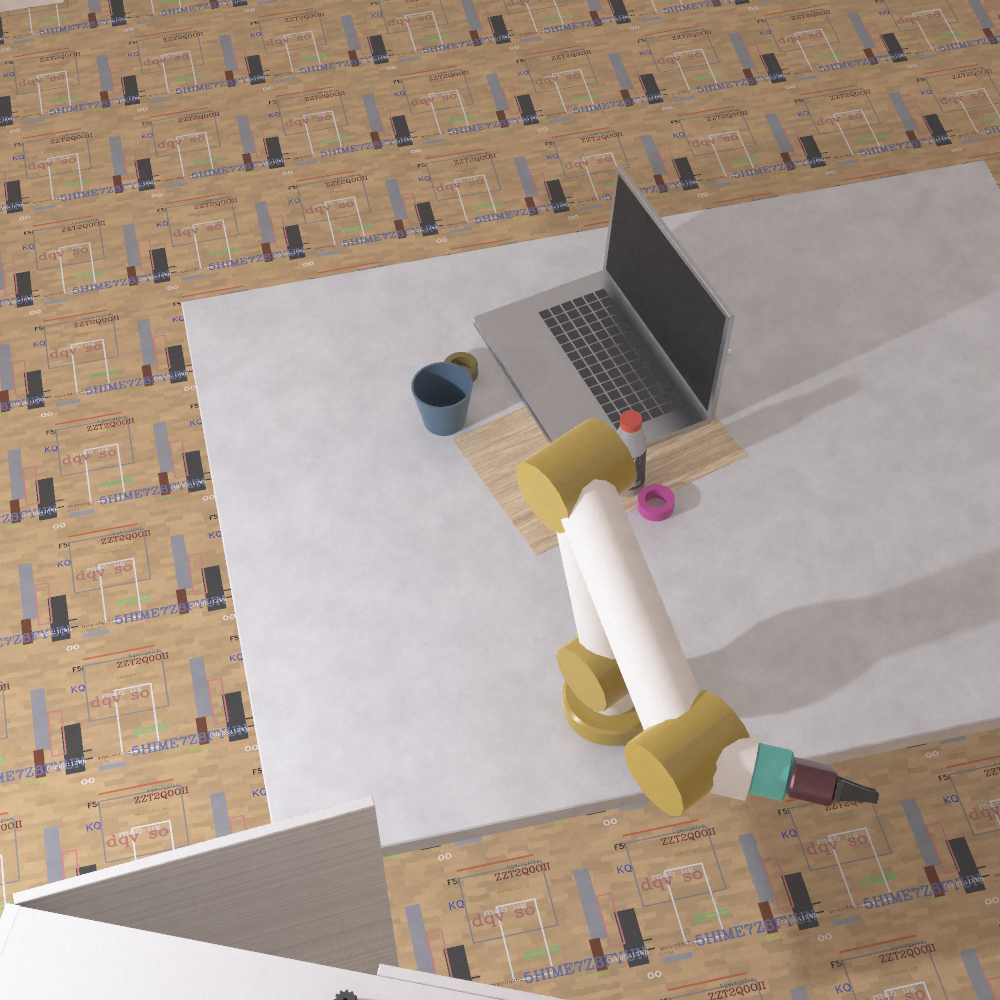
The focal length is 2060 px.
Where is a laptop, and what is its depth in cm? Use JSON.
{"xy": [619, 334], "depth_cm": 308.9}
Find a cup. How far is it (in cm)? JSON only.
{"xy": [442, 397], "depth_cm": 301.9}
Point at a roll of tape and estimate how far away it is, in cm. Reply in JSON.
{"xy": [653, 511], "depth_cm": 287.3}
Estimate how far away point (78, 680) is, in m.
3.495
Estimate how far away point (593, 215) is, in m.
4.154
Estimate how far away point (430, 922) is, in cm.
320.0
